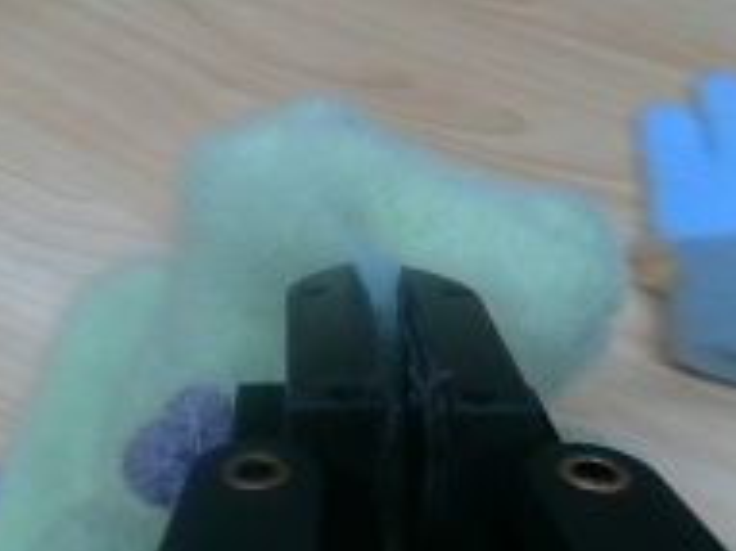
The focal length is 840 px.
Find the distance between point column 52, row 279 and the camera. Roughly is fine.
Approximately 9 inches.
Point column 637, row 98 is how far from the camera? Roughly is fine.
That's 12 inches.
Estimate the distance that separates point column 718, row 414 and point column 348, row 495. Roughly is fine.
Somewhere around 7 inches.
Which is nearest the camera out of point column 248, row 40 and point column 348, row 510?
Point column 348, row 510 sits closer.
